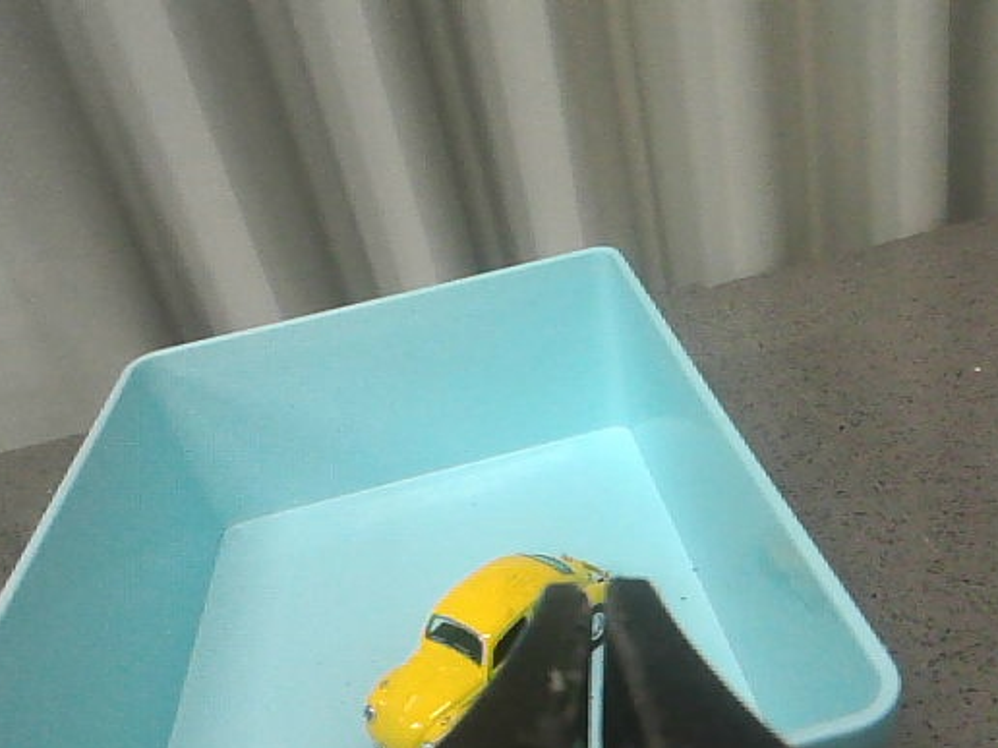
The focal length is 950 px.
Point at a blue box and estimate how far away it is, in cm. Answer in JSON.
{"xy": [281, 488], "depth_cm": 50.4}
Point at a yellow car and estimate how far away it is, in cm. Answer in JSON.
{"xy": [414, 706], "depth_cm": 33.2}
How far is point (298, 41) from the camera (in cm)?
57.9
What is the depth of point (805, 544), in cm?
26.0
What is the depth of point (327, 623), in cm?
42.4
